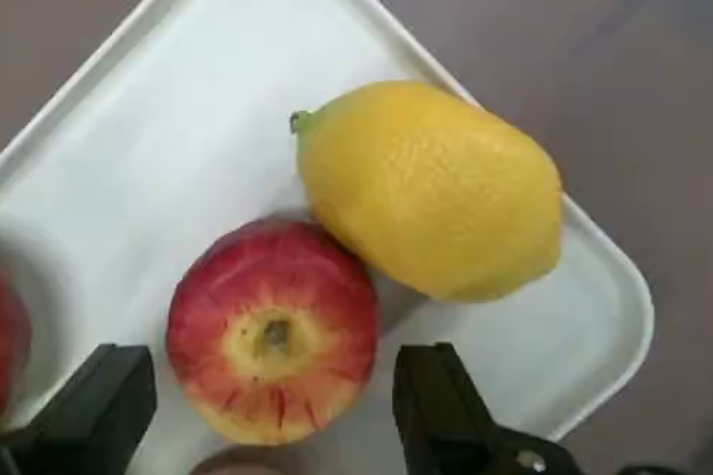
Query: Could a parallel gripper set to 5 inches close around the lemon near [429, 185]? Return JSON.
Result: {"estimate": true}
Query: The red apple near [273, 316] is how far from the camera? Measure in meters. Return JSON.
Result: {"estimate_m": 0.164}
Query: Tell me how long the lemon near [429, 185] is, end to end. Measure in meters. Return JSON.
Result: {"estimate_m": 0.099}
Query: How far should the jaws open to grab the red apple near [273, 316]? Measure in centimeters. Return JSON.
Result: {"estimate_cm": 6.4}
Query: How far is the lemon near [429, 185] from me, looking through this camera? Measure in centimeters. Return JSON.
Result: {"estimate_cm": 15.2}
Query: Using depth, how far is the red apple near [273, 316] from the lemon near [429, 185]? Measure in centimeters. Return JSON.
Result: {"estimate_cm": 5.9}
